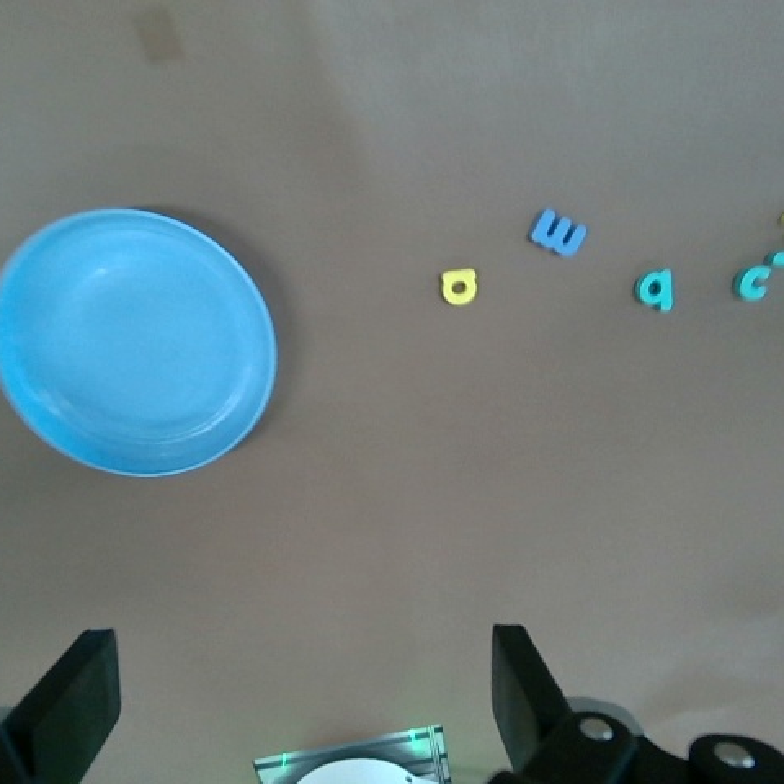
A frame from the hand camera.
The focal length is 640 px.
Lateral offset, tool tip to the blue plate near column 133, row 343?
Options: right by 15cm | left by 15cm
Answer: left by 15cm
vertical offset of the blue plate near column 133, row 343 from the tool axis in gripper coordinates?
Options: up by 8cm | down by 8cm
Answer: up by 8cm
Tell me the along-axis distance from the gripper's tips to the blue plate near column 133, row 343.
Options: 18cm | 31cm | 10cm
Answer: 31cm
